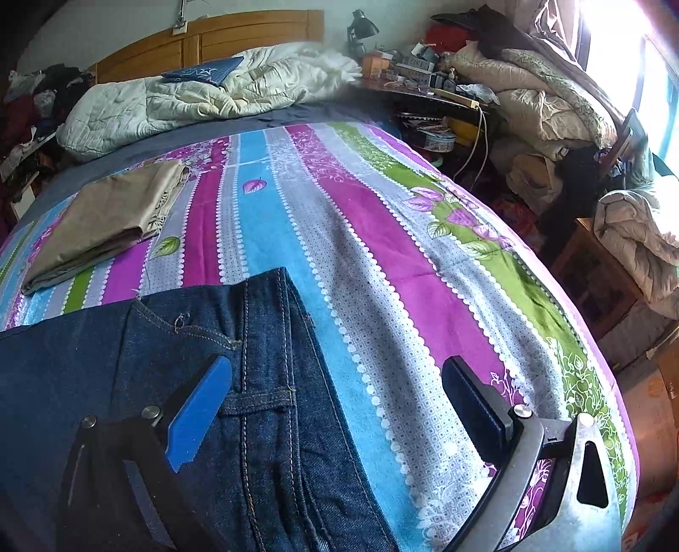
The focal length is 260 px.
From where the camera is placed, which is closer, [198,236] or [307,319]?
[307,319]

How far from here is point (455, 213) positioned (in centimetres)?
30.2

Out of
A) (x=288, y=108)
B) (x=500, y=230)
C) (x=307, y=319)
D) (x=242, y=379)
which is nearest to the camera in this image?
(x=242, y=379)

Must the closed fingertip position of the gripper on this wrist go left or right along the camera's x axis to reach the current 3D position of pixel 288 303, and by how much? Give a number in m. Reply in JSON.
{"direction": "left", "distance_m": 0.041}

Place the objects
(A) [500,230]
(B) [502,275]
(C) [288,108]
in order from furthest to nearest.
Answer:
1. (C) [288,108]
2. (A) [500,230]
3. (B) [502,275]

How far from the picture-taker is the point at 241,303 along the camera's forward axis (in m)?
0.200

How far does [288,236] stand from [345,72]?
97.1 centimetres

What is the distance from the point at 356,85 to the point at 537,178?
78.1 cm

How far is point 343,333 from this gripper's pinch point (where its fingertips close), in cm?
6.2

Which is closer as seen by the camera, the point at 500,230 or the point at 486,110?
the point at 500,230

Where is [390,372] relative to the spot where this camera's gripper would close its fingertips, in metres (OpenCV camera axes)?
(0.034, 0.024, 0.039)

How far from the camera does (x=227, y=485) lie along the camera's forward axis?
0.106m

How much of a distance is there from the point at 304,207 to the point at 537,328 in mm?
285

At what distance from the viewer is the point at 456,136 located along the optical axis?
0.926 meters

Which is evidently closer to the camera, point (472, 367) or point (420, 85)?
point (472, 367)

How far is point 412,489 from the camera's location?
115 millimetres

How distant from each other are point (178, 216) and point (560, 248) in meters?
1.088

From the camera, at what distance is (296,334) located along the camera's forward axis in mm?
186

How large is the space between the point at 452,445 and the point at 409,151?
0.534 meters

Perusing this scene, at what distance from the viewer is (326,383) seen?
16.2cm

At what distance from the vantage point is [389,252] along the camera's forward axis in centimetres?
24.8

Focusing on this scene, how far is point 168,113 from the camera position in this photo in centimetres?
62.0

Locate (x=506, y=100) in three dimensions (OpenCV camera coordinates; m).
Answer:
(0.697, -0.758, 0.718)

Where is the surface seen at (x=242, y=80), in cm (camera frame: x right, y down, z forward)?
(-36.5, -76.5, 72.3)

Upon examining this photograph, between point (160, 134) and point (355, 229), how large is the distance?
0.857 metres

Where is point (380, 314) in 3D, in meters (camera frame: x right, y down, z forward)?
(0.032, 0.025, 0.199)

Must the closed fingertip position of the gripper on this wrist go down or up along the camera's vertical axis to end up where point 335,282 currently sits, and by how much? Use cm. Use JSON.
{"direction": "up", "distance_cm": 3.7}
